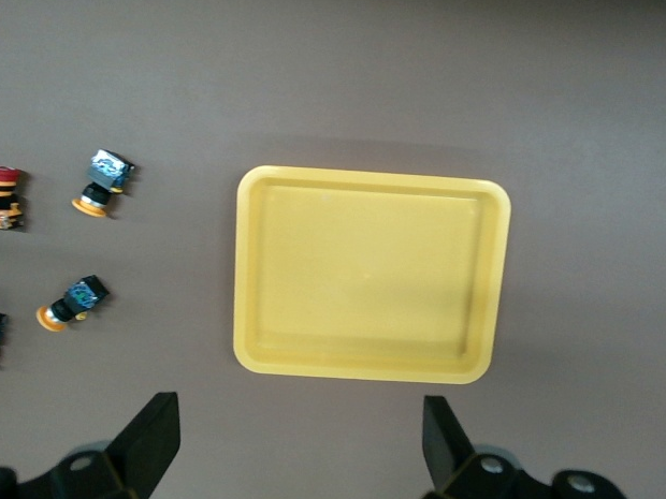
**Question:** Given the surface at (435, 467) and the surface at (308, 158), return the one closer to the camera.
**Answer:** surface at (435, 467)

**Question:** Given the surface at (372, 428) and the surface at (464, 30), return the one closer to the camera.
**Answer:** surface at (464, 30)

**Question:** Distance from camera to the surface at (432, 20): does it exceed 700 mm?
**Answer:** No.

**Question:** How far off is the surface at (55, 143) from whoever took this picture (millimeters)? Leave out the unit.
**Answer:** 517

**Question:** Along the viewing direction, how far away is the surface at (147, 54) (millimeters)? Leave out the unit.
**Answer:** 501

